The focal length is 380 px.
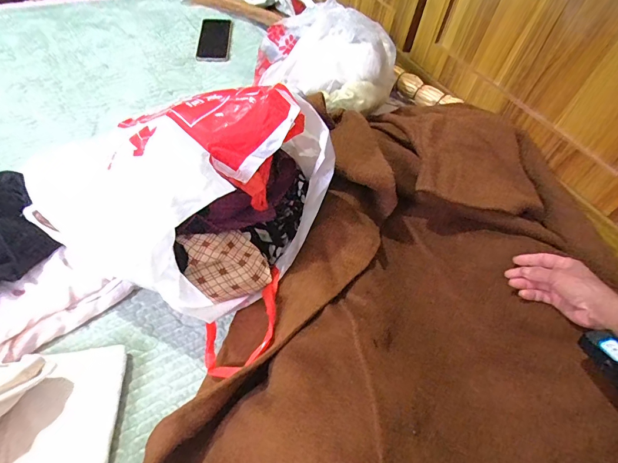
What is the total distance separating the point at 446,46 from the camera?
31.73 inches

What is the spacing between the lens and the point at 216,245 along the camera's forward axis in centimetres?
45.5

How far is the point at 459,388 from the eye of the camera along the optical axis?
0.479m

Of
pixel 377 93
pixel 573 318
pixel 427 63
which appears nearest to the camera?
pixel 573 318

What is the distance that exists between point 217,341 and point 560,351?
1.404ft

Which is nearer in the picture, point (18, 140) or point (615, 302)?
point (615, 302)

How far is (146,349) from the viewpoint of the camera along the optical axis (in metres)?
0.479

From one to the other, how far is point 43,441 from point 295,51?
0.647 metres

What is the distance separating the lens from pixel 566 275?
0.489 metres

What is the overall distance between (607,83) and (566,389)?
2.078 feet

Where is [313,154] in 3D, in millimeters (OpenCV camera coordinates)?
(6, -104, 513)

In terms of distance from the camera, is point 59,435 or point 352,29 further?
point 352,29

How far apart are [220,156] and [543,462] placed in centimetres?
47.7

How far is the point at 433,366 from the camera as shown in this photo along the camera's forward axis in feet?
1.624

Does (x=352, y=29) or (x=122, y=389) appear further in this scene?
(x=352, y=29)

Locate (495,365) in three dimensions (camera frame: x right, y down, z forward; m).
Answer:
(0.239, 0.171, 0.486)

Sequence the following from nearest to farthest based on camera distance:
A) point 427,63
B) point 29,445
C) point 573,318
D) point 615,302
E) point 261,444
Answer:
1. point 261,444
2. point 29,445
3. point 615,302
4. point 573,318
5. point 427,63

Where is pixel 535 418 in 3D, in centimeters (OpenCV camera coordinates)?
(26.1, 21.5, 43.9)

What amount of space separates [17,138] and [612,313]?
0.924 meters

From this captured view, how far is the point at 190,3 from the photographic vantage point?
0.952 metres

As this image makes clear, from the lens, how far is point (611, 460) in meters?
0.387

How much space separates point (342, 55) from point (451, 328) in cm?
44.2

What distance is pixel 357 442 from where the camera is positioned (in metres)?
0.321
